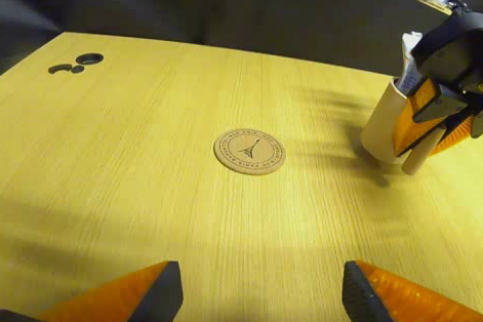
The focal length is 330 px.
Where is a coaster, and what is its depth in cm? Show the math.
Position in the image: (247, 150)
Opposite edges: (214, 151), (284, 151)
Span in pixels = 284 - 214 = 70 px
True span ≈ 9.0 cm
Distance from the camera = focal length · true span / span in pixels = 330 · 9.0 / 70 = 42.4 cm
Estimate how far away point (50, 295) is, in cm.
19.5
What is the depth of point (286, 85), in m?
0.596
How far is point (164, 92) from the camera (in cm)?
50.4
